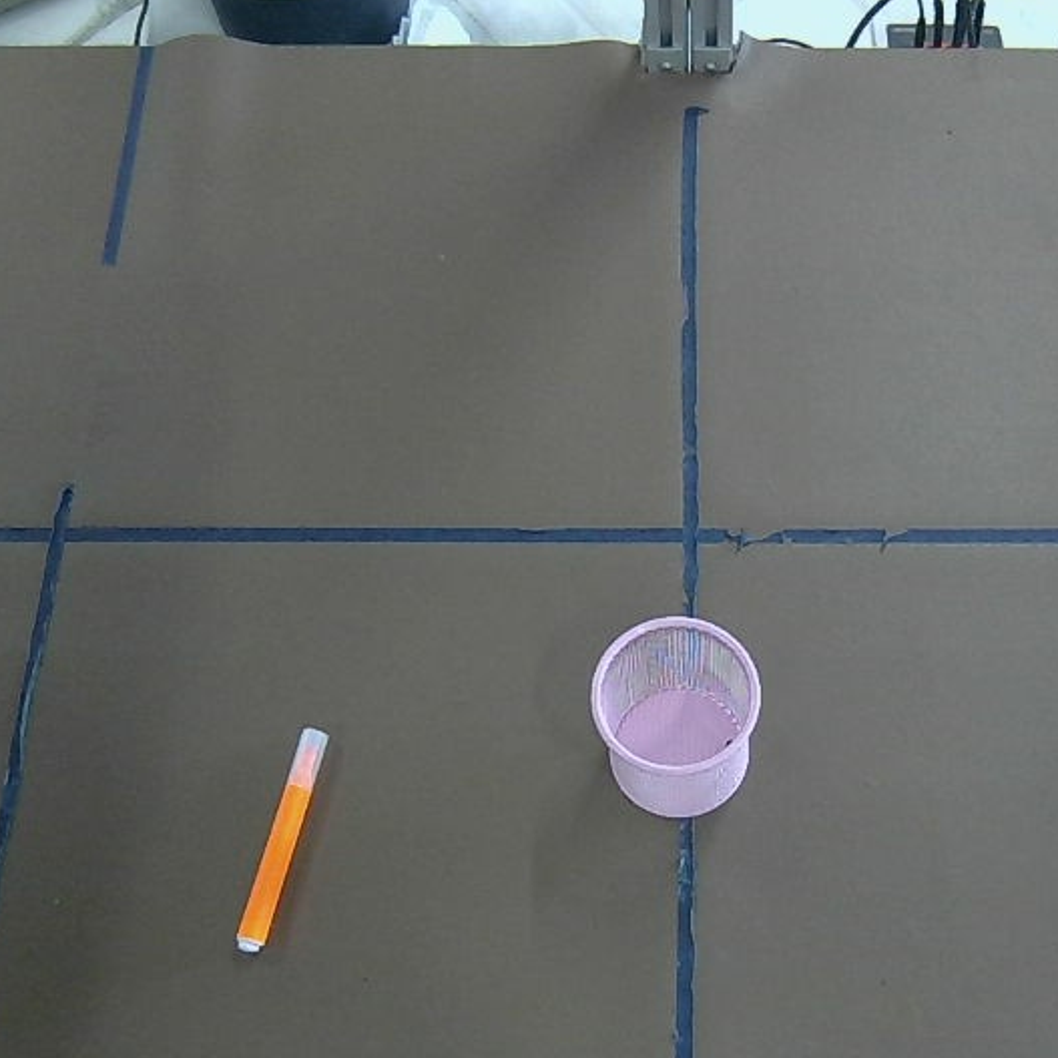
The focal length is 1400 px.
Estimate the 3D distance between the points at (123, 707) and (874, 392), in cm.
51.8
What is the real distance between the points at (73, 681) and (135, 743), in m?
0.058
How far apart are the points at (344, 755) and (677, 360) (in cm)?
34.2
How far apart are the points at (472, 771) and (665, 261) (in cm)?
38.7
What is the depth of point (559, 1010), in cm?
79.1
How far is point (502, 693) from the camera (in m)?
0.859
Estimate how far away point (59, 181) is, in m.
0.990
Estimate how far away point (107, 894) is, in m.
0.814
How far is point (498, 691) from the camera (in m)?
0.859
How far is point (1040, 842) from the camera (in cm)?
82.7
